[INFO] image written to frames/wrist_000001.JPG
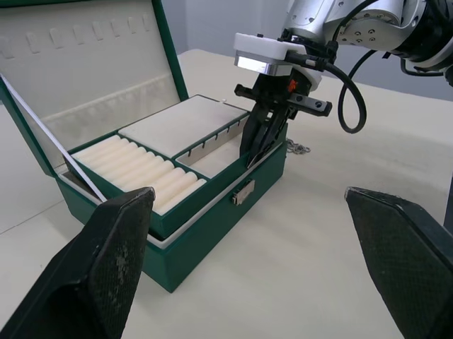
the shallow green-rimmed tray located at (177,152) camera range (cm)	30
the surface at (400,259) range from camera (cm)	7
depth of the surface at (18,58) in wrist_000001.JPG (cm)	27
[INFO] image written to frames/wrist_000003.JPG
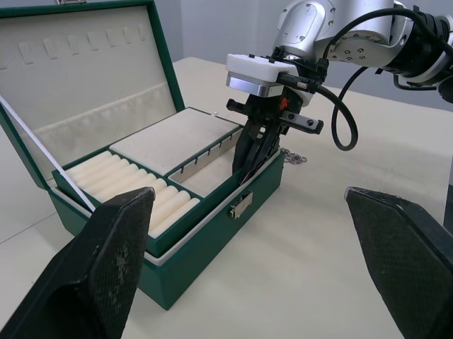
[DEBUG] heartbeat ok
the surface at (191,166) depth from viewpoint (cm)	31
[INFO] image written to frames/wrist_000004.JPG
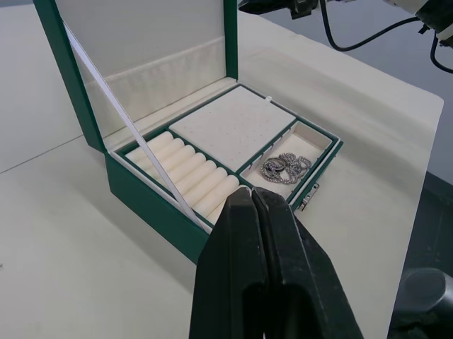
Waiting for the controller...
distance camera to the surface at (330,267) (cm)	6
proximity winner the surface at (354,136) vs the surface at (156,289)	surface at (156,289)
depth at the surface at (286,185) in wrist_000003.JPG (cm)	40
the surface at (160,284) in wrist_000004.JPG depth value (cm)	25
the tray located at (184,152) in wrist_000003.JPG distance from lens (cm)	32
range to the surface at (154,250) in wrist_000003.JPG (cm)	22
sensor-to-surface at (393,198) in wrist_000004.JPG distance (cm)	38
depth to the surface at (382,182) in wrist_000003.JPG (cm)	40
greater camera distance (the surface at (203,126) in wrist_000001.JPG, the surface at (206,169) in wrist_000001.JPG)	surface at (203,126) in wrist_000001.JPG
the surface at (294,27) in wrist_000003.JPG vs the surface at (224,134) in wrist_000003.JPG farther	surface at (224,134) in wrist_000003.JPG
